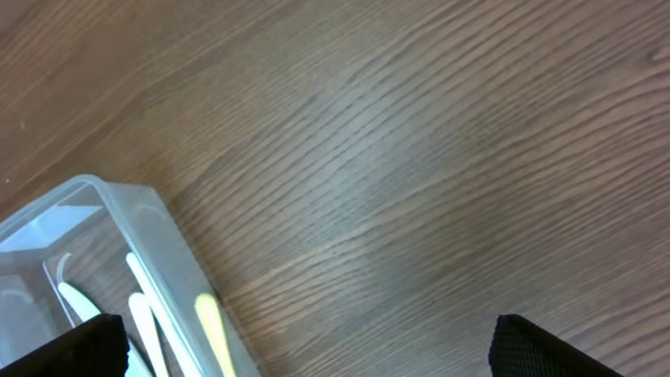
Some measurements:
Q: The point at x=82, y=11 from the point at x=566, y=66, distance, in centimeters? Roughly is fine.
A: 47 centimeters
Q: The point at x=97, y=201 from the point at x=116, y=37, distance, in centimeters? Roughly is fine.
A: 17 centimeters
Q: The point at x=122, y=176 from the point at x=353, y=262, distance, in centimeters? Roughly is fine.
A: 25 centimeters
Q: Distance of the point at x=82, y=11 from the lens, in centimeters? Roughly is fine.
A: 43 centimeters
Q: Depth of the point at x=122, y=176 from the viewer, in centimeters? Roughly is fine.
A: 43 centimeters
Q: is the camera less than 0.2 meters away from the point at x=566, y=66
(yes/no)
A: no
